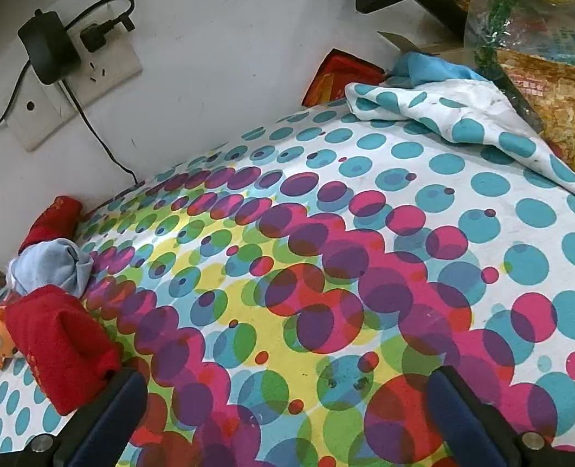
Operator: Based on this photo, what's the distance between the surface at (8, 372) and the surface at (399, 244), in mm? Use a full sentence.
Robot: The straight-line distance between the surface at (8, 372) and the surface at (399, 244) is 338 mm.
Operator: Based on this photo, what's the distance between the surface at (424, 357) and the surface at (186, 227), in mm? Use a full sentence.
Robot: The straight-line distance between the surface at (424, 357) and the surface at (186, 227) is 193 mm.
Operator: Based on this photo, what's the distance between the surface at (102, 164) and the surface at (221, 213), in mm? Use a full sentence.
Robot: The straight-line distance between the surface at (102, 164) and the surface at (221, 213) is 196 mm.
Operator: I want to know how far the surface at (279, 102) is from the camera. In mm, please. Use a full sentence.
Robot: The distance from the camera to the surface at (279, 102) is 335 mm.
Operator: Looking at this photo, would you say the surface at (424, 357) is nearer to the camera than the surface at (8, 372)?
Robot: Yes.
